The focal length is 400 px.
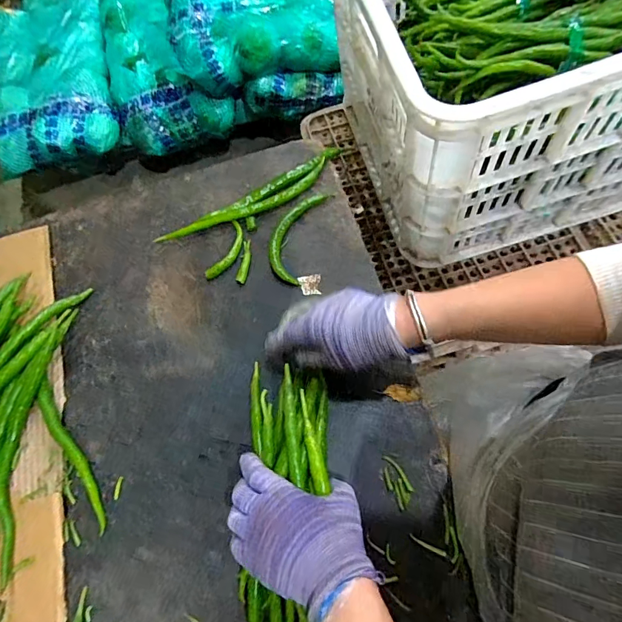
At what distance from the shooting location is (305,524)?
0.34 m

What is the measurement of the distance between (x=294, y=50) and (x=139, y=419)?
125.0 centimetres

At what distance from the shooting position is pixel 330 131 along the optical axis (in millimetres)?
878

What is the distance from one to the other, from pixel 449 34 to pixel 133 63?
4.094 ft

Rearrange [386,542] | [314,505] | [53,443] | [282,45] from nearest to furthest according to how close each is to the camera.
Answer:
[314,505] < [386,542] < [53,443] < [282,45]

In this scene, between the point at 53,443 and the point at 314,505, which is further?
the point at 53,443

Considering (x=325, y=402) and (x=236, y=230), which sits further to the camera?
(x=236, y=230)

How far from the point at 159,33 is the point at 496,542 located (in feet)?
5.59

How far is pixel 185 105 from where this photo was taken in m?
1.35

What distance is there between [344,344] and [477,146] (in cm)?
22.6

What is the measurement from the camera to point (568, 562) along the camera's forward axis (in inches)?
9.28

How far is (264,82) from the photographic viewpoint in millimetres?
1350

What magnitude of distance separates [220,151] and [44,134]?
22.07 inches

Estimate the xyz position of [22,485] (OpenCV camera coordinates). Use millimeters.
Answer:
(-316, 191, 443)

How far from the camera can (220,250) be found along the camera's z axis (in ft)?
1.72

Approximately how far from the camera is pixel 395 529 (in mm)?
406

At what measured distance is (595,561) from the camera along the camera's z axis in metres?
0.23

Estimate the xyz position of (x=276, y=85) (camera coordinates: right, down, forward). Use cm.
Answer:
(-11.5, -75.9, 136.1)

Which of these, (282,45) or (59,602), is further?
(282,45)

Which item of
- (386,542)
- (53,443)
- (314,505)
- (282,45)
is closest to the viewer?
(314,505)

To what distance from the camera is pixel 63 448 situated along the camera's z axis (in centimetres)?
44.7

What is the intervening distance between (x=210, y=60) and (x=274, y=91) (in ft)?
0.74

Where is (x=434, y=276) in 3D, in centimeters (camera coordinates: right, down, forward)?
(22.4, -6.2, 73.1)
